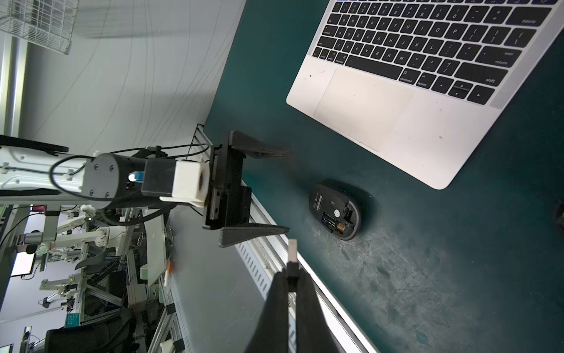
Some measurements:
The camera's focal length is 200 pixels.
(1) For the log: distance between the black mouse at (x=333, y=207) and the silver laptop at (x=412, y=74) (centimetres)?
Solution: 19.4 centimetres
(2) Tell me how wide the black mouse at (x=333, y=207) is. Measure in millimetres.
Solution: 58 millimetres
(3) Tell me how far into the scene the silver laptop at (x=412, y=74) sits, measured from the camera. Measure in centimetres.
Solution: 25.8 centimetres
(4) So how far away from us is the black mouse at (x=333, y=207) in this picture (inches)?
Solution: 11.3 inches
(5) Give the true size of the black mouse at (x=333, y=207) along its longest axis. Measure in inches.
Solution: 3.6 inches
